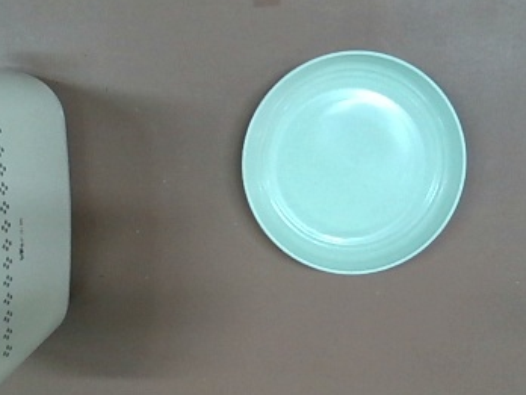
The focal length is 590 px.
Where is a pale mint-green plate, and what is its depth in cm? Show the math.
Position in the image: (354, 158)
Endpoints: (242, 162), (464, 162)
Size in pixels = 464 − 242 = 222 px
Physical size ≈ 19.9 cm
Distance from the camera = focal length × physical size / size in pixels = 590 × 19.9 / 222 = 52.9 cm
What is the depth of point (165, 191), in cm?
54.9
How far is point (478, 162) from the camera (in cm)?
54.3
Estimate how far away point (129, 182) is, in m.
0.548
